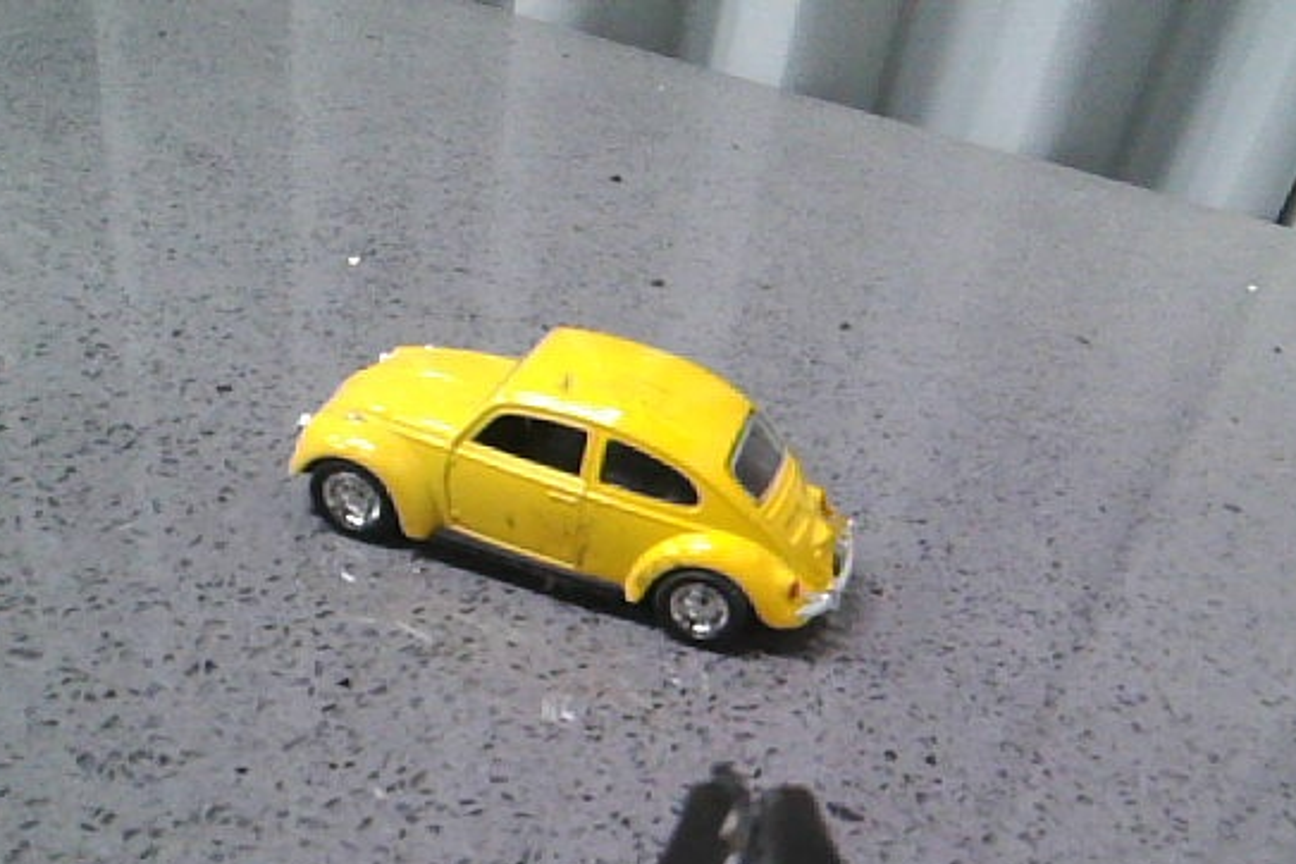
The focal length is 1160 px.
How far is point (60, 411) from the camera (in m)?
0.237
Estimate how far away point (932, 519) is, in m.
0.278
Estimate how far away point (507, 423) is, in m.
0.209
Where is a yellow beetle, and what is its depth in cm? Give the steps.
Position in the image: (602, 459)
Opposite edges: (338, 390), (850, 551)
Span in the image = √((850 − 338)² + (551 − 390)²) = 537 px
Real span ≈ 10.3 cm
Depth = focal length × real span / span in the image = 1160 × 10.3 / 537 = 22.2 cm
